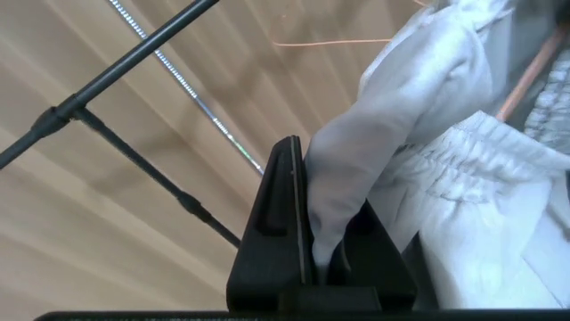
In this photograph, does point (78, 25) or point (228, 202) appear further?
point (228, 202)

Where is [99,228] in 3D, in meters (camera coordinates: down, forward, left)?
(0.216, 0.928, 0.569)

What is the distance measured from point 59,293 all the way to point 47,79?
2.412ft

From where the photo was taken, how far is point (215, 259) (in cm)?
115.7

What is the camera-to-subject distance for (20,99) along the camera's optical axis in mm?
669

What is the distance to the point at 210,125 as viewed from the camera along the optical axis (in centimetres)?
84.4

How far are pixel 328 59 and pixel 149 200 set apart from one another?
0.712 meters

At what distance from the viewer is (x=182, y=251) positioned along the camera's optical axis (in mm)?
1070

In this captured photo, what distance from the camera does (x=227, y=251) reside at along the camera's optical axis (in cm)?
115.9

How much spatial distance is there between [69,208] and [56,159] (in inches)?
7.70

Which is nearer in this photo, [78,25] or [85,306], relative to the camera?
[78,25]

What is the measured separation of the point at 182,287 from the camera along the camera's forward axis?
117.9 centimetres

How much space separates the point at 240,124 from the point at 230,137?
0.167 ft

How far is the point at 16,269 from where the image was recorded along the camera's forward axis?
0.876 metres

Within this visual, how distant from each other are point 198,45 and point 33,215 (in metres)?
0.661

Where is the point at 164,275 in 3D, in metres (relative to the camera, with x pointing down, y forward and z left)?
(0.437, 1.114, 0.435)

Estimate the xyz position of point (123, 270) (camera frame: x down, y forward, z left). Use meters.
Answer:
(0.386, 1.025, 0.544)

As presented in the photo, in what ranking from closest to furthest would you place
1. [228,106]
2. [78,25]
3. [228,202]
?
1. [78,25]
2. [228,106]
3. [228,202]

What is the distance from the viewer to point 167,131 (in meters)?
0.851

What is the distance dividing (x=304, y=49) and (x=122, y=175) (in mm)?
648

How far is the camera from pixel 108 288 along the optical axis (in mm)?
1042

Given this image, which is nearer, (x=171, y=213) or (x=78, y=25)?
(x=78, y=25)

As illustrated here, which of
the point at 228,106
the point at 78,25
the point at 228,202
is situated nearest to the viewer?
the point at 78,25
